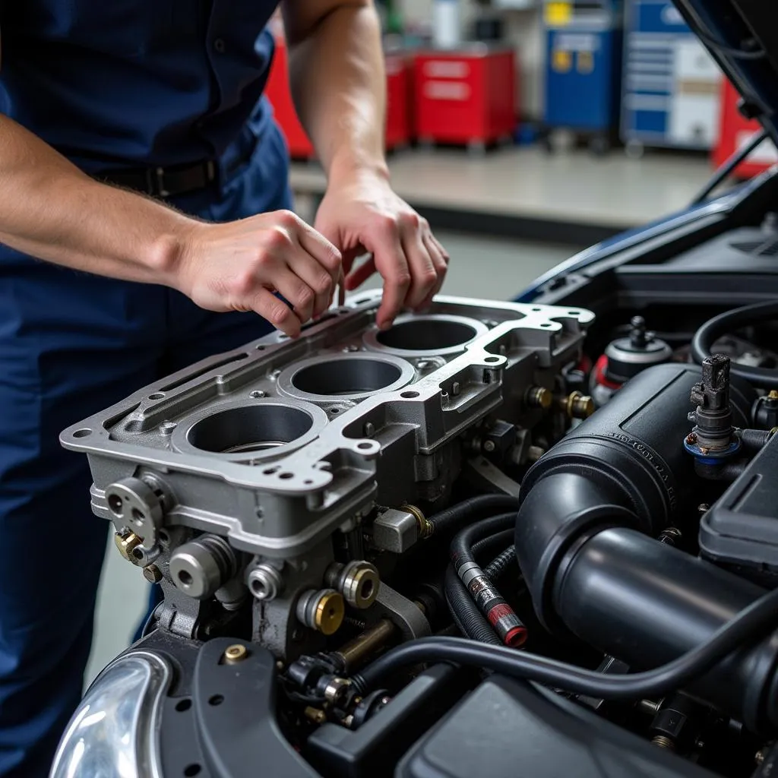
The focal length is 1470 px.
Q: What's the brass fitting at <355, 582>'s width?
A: approx. 1.2in
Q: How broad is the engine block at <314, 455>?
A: approx. 9.9in
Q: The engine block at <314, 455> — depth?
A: approx. 41.1in
